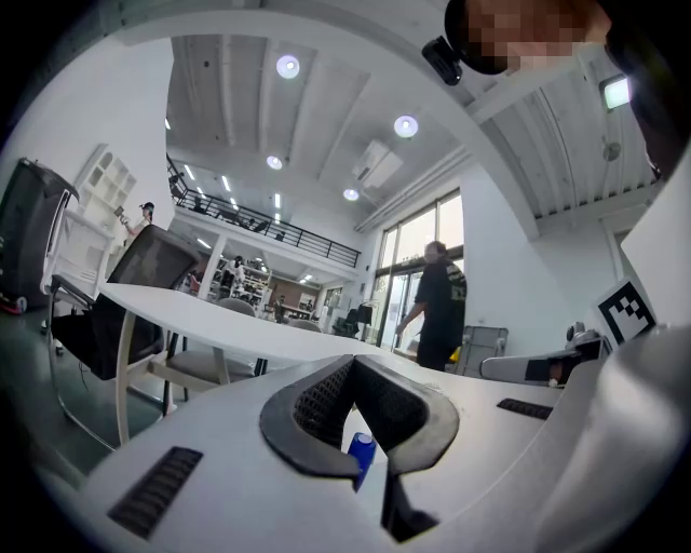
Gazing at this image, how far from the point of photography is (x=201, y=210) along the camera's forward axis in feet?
13.877

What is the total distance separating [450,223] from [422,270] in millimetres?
1290

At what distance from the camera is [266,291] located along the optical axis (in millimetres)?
4679

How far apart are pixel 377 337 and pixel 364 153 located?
4941 millimetres

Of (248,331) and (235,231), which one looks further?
(235,231)

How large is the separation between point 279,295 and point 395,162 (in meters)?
5.356

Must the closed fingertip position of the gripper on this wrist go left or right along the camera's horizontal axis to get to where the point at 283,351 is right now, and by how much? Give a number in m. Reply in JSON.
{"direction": "left", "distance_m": 0.186}

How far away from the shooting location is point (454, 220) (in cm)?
318.0

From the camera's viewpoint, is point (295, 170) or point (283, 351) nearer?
point (283, 351)

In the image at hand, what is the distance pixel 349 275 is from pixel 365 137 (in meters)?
4.323

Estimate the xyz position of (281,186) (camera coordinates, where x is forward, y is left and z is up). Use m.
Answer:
(4.851, 2.201, 2.974)

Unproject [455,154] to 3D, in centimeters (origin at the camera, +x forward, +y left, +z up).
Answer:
(273.8, -239.3, 266.9)

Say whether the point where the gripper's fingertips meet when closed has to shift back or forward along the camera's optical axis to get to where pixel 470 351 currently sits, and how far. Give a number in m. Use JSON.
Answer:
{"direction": "forward", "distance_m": 1.703}

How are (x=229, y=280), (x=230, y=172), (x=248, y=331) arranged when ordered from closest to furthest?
(x=248, y=331) < (x=229, y=280) < (x=230, y=172)

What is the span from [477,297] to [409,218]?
3359 millimetres

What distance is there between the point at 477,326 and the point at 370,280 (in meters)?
3.503

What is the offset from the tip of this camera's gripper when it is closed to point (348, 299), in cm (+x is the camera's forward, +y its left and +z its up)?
(567.0, -3.1, -83.1)

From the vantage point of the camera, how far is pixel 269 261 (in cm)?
527.4

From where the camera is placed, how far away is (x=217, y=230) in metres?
4.292

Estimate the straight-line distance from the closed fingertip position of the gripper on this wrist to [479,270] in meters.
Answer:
2.936

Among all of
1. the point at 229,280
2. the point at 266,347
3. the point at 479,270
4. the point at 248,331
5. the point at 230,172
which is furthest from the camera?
the point at 230,172

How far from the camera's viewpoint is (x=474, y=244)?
7.765 ft

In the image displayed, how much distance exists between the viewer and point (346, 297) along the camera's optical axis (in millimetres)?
5804

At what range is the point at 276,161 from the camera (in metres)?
4.053

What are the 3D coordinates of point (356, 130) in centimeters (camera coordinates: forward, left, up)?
(341.9, -25.3, 378.0)

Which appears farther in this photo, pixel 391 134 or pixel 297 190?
pixel 297 190

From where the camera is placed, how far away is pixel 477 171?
2542mm
